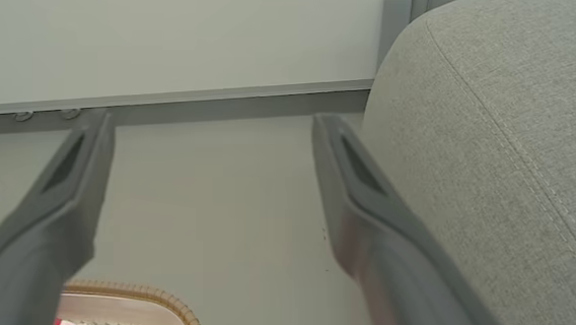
how far is pixel (73, 83) from pixel (139, 115) in real life Approximately 144 millimetres.
Less than 2000 millimetres between the lens and pixel (51, 116)? Yes.
What's the camera depth reading for pixel (452, 101)? Pixel (452, 101) sits about 397 millimetres away.
what is distance of pixel (73, 83) to the camera Roughly 778 millimetres.
Guess how far pixel (393, 152) is from the lens. Depth: 456 millimetres.
